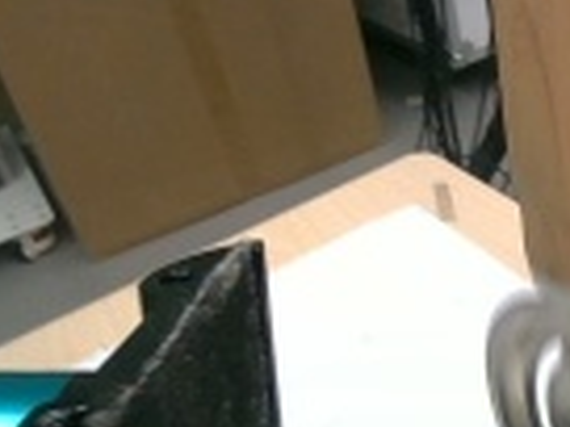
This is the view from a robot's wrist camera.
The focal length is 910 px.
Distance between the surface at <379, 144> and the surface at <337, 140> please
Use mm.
~110 mm
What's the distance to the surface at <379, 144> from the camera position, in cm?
~225.2 cm
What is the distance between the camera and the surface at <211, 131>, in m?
~2.096 m
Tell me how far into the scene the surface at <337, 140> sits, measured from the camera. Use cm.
~221.5 cm
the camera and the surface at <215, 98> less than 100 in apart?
Yes
